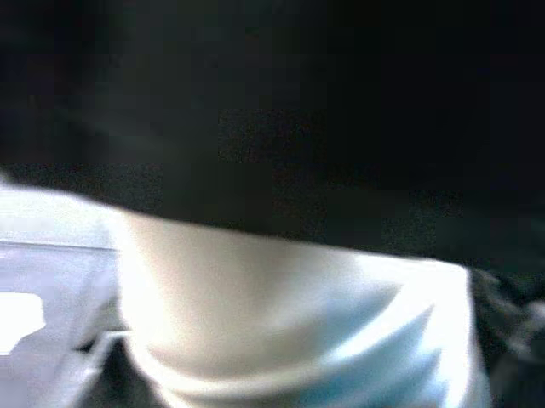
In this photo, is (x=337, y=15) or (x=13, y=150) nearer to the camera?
(x=337, y=15)

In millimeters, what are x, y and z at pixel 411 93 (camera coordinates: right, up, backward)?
(26, 21, -65)

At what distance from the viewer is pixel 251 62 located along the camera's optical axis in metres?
0.065

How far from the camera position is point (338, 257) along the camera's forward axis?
66mm

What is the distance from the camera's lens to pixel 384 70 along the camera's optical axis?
0.063 meters

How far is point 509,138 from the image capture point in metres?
0.066

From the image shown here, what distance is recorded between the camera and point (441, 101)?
6.5cm

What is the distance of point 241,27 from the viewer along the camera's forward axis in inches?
2.42

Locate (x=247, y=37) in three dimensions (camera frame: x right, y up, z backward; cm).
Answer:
(-0.5, 3.1, -6.2)

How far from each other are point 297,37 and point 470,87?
1.30 inches

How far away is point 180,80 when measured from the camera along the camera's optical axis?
68mm

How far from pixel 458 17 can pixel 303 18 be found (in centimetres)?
2.6

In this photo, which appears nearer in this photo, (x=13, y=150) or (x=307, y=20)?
(x=307, y=20)

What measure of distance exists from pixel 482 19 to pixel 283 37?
0.034 meters

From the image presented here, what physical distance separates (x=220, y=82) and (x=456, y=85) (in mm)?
44

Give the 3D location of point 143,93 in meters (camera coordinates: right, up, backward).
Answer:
(-0.027, 0.023, -0.070)

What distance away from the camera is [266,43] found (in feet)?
0.206

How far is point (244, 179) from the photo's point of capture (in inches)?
3.07
